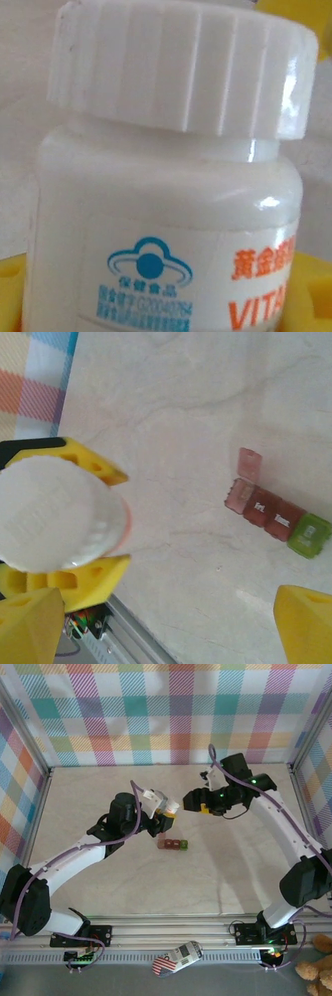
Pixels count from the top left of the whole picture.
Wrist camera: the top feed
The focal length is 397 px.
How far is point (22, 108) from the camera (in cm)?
42.6
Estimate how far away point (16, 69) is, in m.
0.465
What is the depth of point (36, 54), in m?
0.488
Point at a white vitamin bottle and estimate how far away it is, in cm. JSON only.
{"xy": [159, 208], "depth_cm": 5.0}
